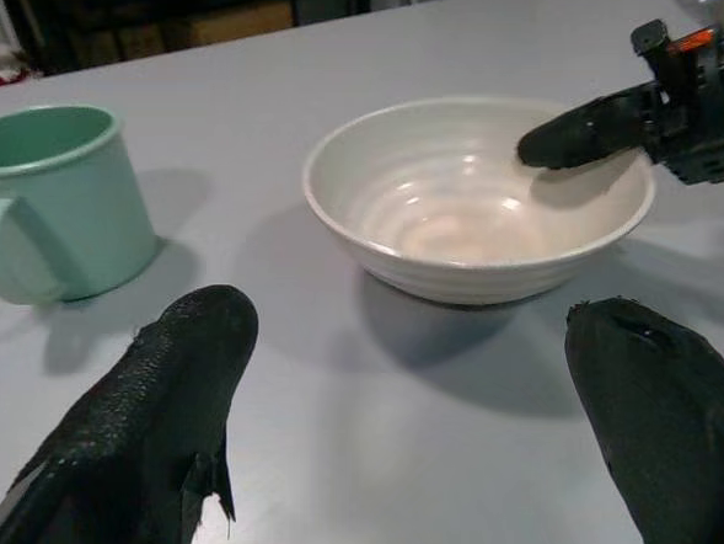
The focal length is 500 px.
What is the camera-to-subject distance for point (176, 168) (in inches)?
15.43

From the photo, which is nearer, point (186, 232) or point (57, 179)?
point (57, 179)

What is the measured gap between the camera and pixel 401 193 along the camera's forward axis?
1.001 feet

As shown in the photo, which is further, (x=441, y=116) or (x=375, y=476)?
(x=441, y=116)

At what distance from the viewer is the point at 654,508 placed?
0.073m

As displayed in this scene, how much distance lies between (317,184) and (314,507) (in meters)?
0.151

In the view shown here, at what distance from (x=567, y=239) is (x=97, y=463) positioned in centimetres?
25.0

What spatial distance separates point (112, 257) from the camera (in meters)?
0.272

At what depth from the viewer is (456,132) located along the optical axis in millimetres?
307

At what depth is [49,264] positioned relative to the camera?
250mm

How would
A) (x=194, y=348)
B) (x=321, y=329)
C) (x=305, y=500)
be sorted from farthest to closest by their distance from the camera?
(x=321, y=329), (x=305, y=500), (x=194, y=348)

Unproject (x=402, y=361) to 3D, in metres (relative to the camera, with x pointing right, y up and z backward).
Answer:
(0.019, -0.042, -0.236)

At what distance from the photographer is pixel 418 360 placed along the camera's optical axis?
0.236 metres

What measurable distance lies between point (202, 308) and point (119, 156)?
211 mm

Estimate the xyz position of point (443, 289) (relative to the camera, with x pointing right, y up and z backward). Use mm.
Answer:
(35, -8, -218)

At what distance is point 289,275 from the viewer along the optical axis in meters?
0.287

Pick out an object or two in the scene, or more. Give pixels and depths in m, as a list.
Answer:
- mug [44,200]: 0.233 m

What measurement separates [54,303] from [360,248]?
0.601ft
